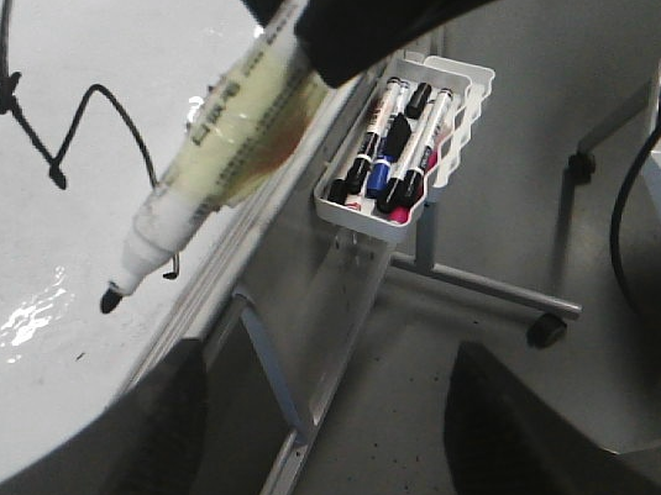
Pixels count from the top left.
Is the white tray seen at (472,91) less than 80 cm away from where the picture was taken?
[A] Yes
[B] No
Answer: A
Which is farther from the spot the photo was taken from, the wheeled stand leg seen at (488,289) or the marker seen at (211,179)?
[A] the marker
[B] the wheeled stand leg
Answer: B
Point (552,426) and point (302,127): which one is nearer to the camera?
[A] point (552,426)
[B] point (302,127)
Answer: A
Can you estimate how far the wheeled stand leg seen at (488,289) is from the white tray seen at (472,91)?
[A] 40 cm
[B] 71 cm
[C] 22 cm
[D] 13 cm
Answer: B
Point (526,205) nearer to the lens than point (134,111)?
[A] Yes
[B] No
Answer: B
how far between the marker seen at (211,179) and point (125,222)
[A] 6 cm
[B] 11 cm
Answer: B
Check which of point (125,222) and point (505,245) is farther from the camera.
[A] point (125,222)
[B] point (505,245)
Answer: B
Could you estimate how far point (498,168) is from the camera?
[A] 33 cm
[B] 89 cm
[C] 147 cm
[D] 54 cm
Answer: C
